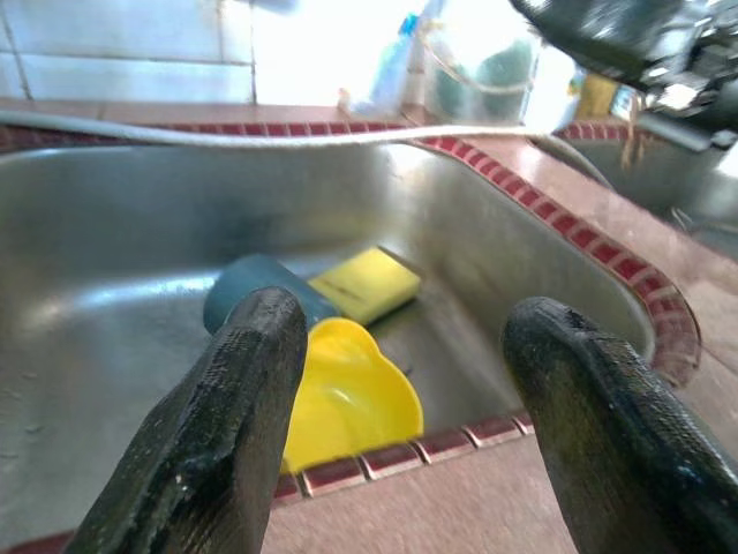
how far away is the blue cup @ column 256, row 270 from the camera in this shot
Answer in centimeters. 37.3 cm or so.
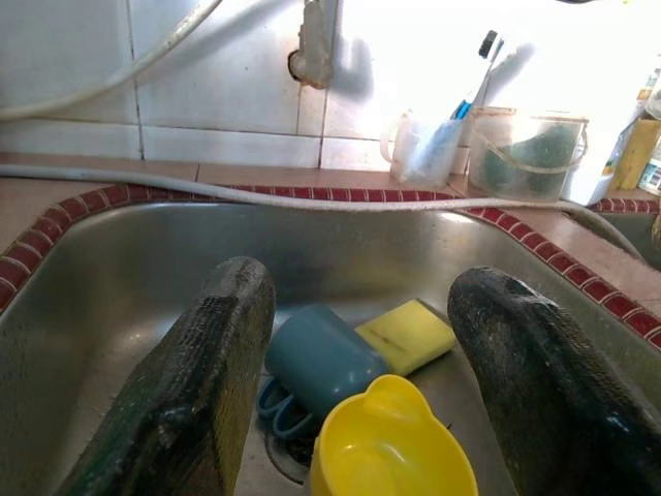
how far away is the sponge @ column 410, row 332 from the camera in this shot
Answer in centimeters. 43.6 cm or so.
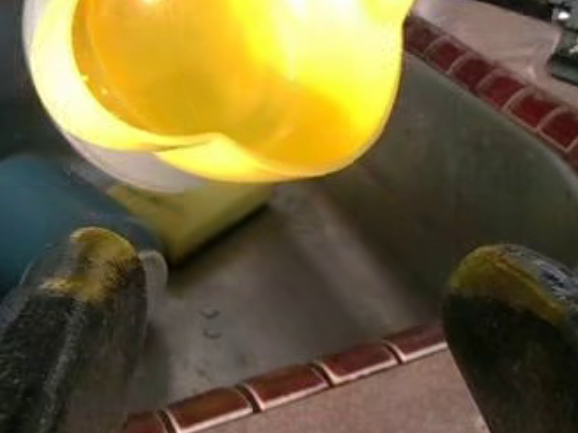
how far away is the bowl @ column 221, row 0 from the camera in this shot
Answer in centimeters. 24.5 cm or so.
